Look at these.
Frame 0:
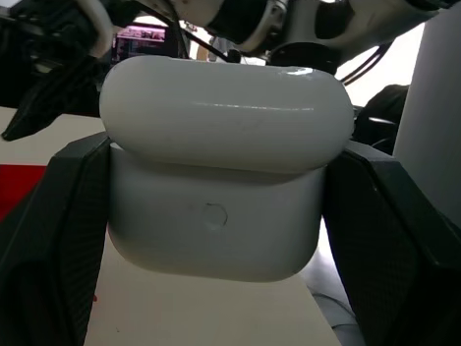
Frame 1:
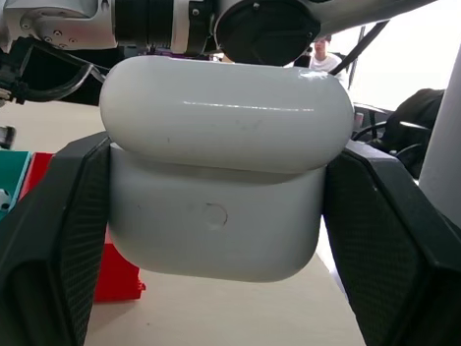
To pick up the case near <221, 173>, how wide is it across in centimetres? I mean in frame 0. 4.8
